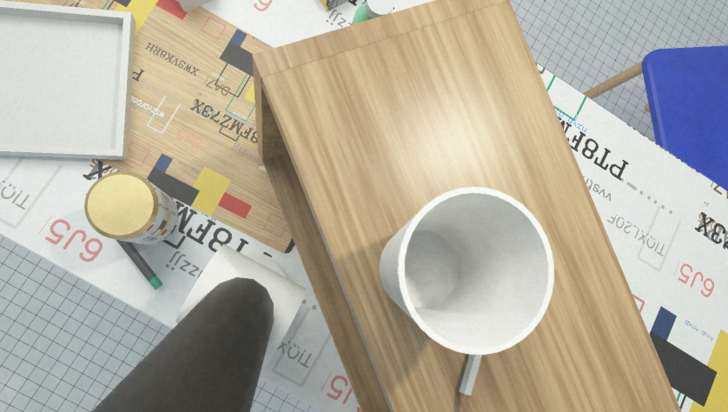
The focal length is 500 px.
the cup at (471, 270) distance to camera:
33.3 centimeters
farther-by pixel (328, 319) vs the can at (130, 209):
12.7 centimeters
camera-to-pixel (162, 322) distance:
58.5 centimeters
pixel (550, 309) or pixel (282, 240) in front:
pixel (550, 309)
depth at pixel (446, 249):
34.9 centimeters
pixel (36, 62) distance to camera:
58.7 centimeters
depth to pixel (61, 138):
58.2 centimeters
